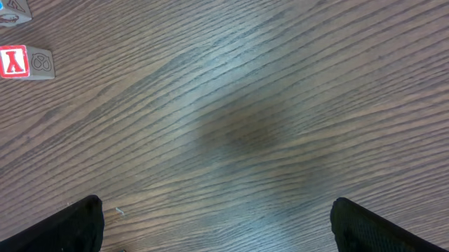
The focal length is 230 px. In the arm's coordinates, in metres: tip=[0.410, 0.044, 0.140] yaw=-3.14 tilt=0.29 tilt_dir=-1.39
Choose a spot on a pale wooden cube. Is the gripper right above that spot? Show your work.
Pale wooden cube: pixel (27, 60)
Where the gripper would land: (230, 138)
Gap right in the picture ≈ -0.195 m
Gap up in the picture ≈ 0.077 m
Picture right, in the arm's axes = (cos(yaw), sin(yaw)) = (cos(-3.14), sin(-3.14)) = (-1.000, -0.002)
Picture up, in the arm's axes = (-sin(yaw), cos(yaw)) = (0.002, -1.000)
Move = gap right × picture right + gap up × picture up = -0.195 × (-1.000, -0.002) + 0.077 × (0.002, -1.000) = (0.195, -0.077) m
New position = tip + move = (0.410, 0.044) + (0.195, -0.077) = (0.605, -0.033) m
Distance to move = √(0.195² + (-0.077)²) = 0.210 m
Lined up (within 0.02 m)? 0.210 ≥ 0.02, so no
